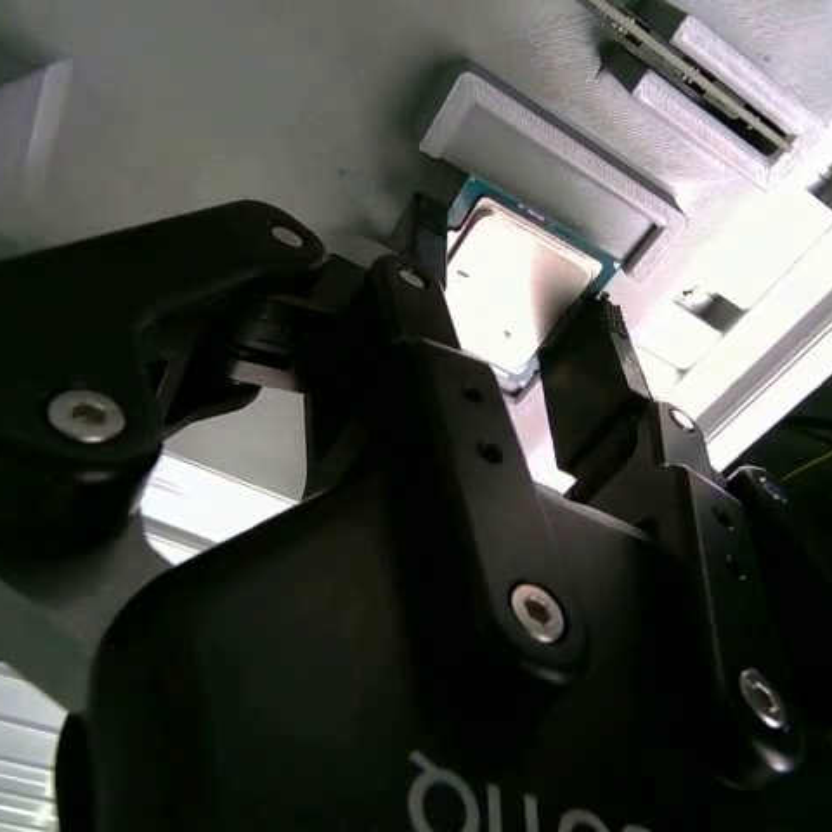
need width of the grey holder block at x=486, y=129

Around 17 millimeters.

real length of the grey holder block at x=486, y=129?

Around 57 millimeters.

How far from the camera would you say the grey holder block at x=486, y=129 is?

Around 137 millimeters.

